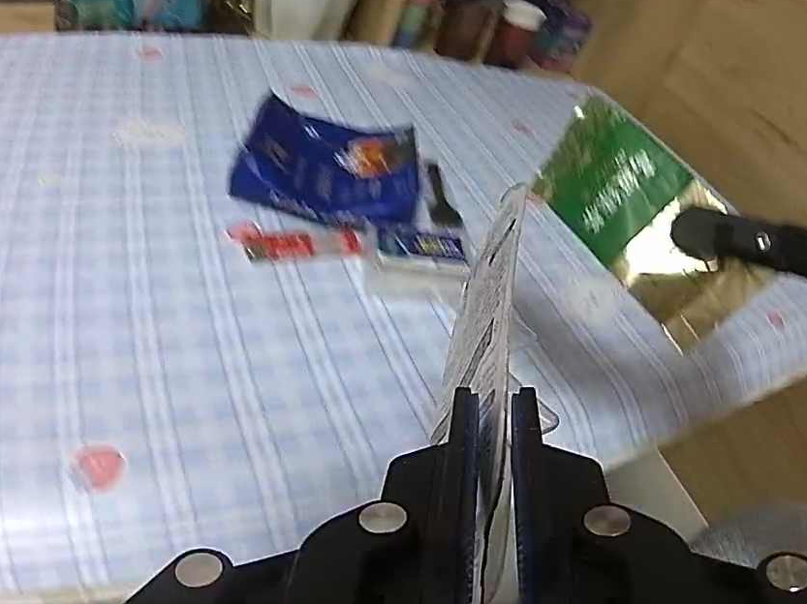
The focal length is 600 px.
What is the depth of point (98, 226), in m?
0.350
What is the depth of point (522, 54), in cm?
93.3
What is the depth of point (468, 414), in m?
0.113
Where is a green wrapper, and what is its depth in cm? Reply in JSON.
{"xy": [610, 180], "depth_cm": 25.4}
